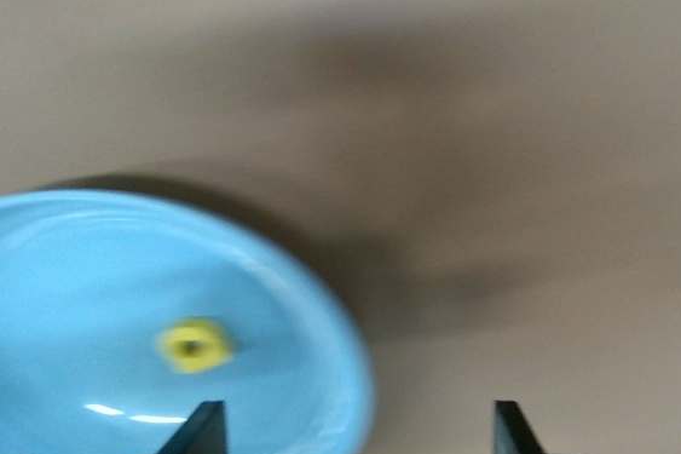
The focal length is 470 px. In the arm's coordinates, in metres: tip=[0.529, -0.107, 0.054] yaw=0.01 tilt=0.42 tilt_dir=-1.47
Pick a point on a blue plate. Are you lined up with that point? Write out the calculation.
Blue plate: at (103, 269)
Going straight down, the gripper lands at: (362, 308)
Gap right in the image ≈ -0.108 m
Gap up in the image ≈ 0.028 m
Image right, in the arm's axes = (cos(yaw), sin(yaw)) = (cos(0.01), sin(0.01)) = (1.000, 0.010)
Image up, in the arm's axes = (-sin(yaw), cos(yaw)) = (-0.010, 1.000)
Move = gap right × image right + gap up × image up = -0.108 × (1.000, 0.010) + 0.028 × (-0.010, 1.000) = (-0.108, 0.027) m
Target = tip + move = (0.529, -0.107) + (-0.108, 0.027) = (0.421, -0.080) m
Distance to move = √((-0.108)² + 0.027²) = 0.111 m
Lined up (within 0.02 m)? 0.111 ≥ 0.02, so no
